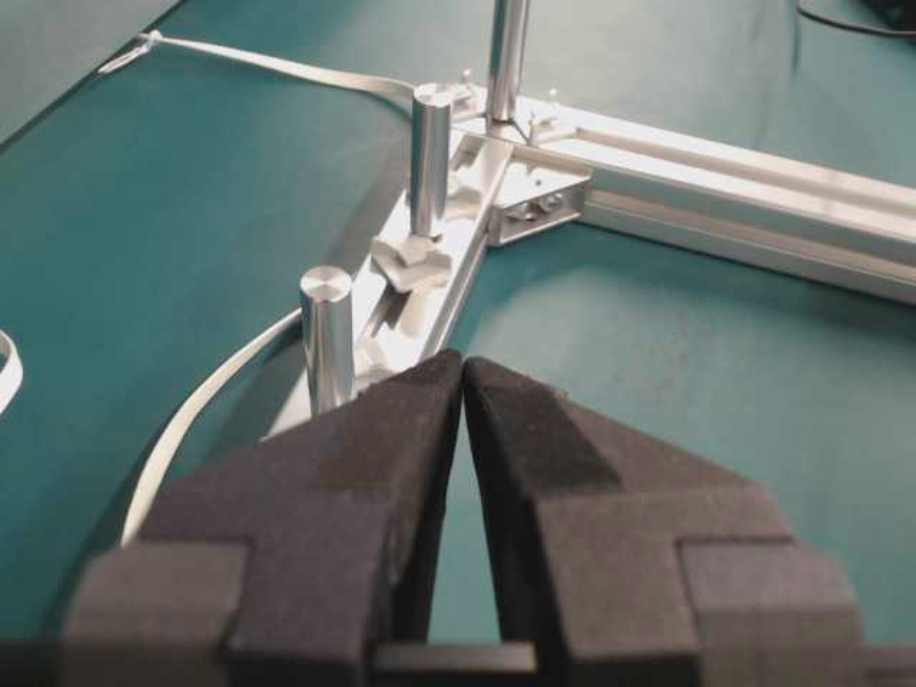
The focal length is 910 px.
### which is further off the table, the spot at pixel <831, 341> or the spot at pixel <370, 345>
the spot at pixel <370, 345>

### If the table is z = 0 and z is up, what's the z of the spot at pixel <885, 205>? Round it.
0.03 m

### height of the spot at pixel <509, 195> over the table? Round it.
0.02 m

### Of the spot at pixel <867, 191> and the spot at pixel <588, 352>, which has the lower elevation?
the spot at pixel <588, 352>

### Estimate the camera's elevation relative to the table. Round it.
0.22 m

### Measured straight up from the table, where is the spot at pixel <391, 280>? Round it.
0.04 m

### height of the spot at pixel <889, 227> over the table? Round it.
0.03 m

